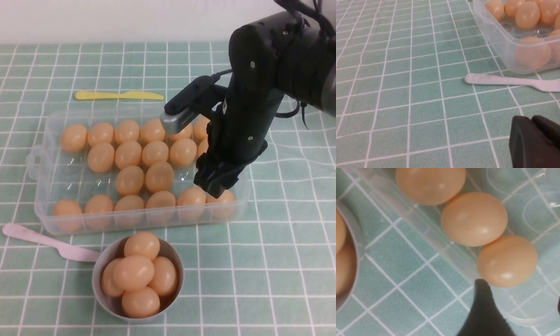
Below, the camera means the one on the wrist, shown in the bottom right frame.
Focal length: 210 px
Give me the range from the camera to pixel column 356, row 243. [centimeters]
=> 15.4 centimeters
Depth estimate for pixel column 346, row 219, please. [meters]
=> 0.157 meters
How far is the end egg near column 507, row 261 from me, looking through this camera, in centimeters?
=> 16.4 centimeters
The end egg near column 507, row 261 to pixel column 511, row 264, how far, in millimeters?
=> 4 millimeters
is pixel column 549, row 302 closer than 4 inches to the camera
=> no
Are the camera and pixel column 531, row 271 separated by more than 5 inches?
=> yes
